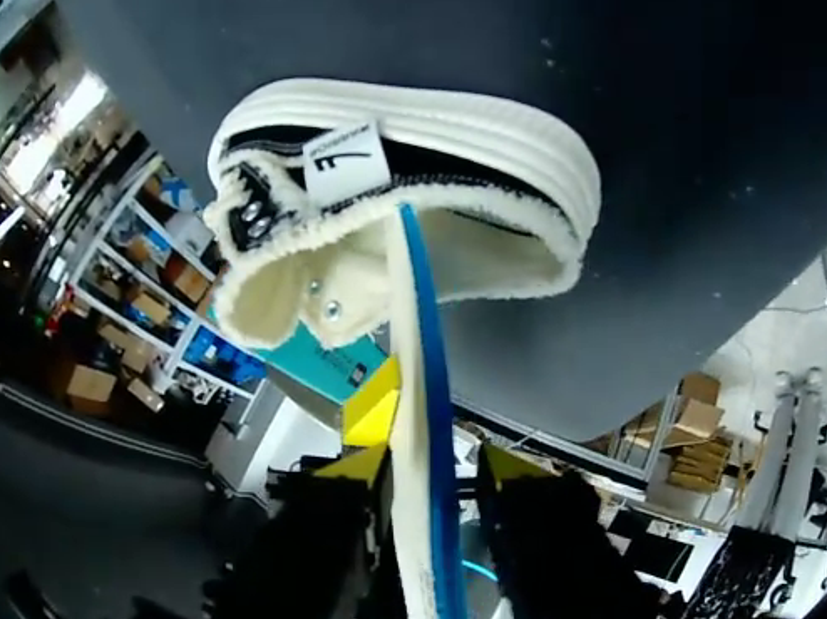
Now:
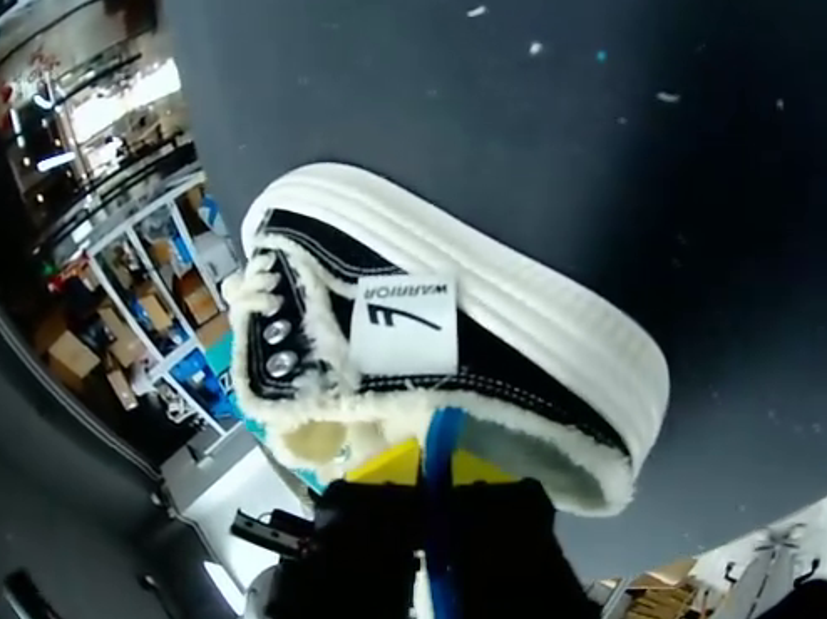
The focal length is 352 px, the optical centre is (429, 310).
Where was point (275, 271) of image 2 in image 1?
[241, 178]
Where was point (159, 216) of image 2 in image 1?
[125, 219]
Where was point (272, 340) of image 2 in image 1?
[249, 218]
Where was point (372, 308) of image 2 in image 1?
[317, 161]
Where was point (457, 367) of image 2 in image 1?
[390, 176]
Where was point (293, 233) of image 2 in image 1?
[248, 143]
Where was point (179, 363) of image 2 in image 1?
[190, 346]
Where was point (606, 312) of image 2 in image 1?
[507, 106]
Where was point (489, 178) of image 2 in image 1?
[385, 42]
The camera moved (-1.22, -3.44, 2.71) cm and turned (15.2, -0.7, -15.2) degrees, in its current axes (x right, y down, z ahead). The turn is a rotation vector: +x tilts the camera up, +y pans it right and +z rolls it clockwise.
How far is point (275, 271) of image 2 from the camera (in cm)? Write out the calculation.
Match in image 1: (241, 178)
Lens distortion: too large to triangulate
Estimated depth ≈ 15.7 cm
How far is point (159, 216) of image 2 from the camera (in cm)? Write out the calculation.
Match in image 1: (125, 219)
Lens distortion: too large to triangulate
Estimated depth ≈ 186.8 cm
